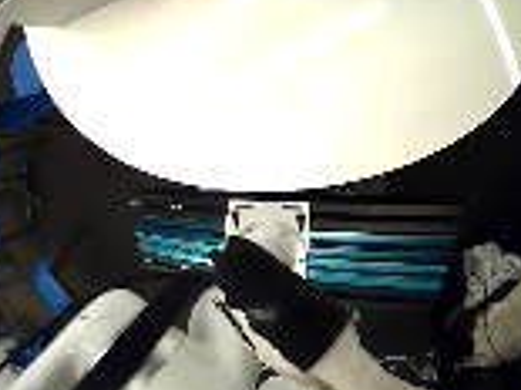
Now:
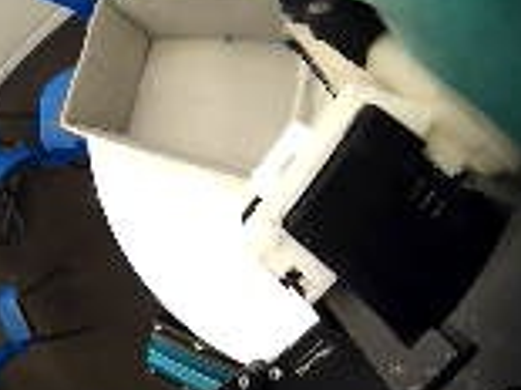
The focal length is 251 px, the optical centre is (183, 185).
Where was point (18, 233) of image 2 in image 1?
[39, 214]
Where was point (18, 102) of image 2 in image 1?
[1, 91]
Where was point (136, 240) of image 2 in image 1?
[80, 108]
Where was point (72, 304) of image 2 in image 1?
[105, 262]
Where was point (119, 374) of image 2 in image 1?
hidden
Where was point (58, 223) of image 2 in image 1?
[70, 189]
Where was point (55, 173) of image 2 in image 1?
[48, 140]
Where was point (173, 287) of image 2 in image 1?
[118, 133]
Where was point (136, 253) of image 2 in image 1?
[83, 121]
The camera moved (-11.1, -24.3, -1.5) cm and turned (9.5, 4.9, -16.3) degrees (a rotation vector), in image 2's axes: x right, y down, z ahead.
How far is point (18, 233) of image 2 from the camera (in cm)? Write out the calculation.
In image 1: (39, 214)
Lens distortion: too large to triangulate
Depth by eye ≈ 223.3 cm
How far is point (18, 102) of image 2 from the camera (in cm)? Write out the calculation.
In image 1: (1, 91)
Lens distortion: too large to triangulate
Depth by eye ≈ 234.3 cm
